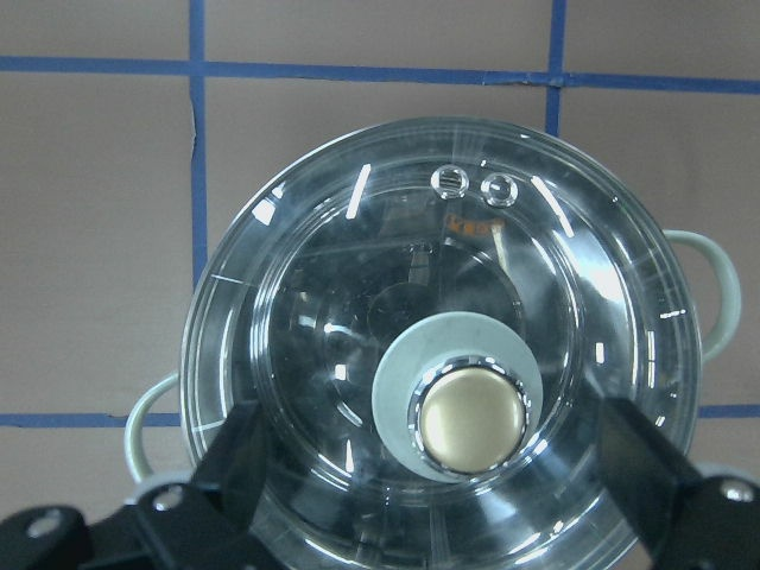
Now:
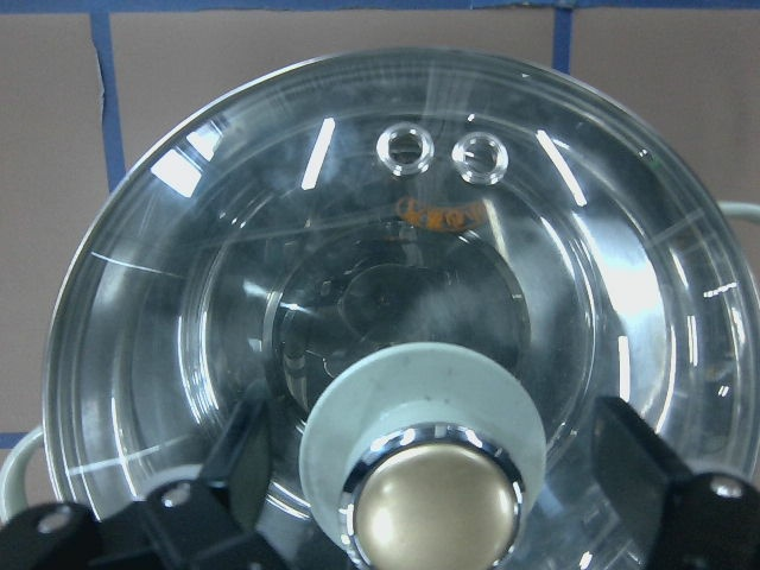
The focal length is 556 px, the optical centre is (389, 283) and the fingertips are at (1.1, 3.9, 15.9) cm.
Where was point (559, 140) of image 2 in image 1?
[550, 181]
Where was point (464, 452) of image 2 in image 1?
[489, 374]
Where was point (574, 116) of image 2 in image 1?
[562, 166]
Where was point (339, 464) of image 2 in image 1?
[401, 396]
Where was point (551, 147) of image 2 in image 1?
[543, 187]
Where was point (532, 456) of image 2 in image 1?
[535, 394]
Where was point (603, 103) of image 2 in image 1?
[583, 158]
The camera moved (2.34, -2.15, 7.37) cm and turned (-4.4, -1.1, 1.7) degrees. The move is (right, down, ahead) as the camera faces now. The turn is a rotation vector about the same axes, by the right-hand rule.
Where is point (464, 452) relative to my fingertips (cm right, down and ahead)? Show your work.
Match in image 1: (489, 374)
Lens distortion: small
Corrected for the turn = (489, 374) rotated by (4.4, 1.1, -1.7) degrees = (501, 328)
Parallax in y = 328 − 452 = -124 px
Pixels from centre = 328 − 283 = 45 px
Depth = (focal length × move down − pixels from centre × move ahead) / parallax = (556 × (-2.15) − 45 × 7.37) / (-124) = (-1195.4 − 331.65) / (-124) = -1527.05 / (-124) = 12.3 cm
Right of the camera = (x − centre x) × depth / focal length = (464 − 389) × 12.3 / 556 = 1.7 cm
Down from the camera = (y − centre y) × depth / focal length = (452 − 283) × 12.3 / 556 = 3.7 cm
Offset = (right, down, depth) − fingertips = (1.7, 3.7, 12.3) − (1.1, 3.9, 15.9) = (0.6, -0.2, -3.6) cm
Between the fingers? maybe
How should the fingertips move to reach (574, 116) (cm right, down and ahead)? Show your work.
Match in image 1: (562, 166)
Lens distortion: small
Corrected for the turn = (562, 166) rotated by (4.4, 1.1, -1.7) degrees = (573, 114)
Parallax in y = 114 − 116 = -2 px, too small to triangulate
Depth by eye ≈ 17.0 cm
Right of the camera = (x − centre x) × depth / focal length = (574 − 389) × 17.0 / 556 = 5.7 cm
Down from the camera = (y − centre y) × depth / focal length = (116 − 283) × 17.0 / 556 = -5.1 cm
Offset = (right, down, depth) − fingertips = (5.7, -5.1, 17.0) − (1.1, 3.9, 15.9) = (4.6, -9.0, 1.1) cm
Between the fingers? no
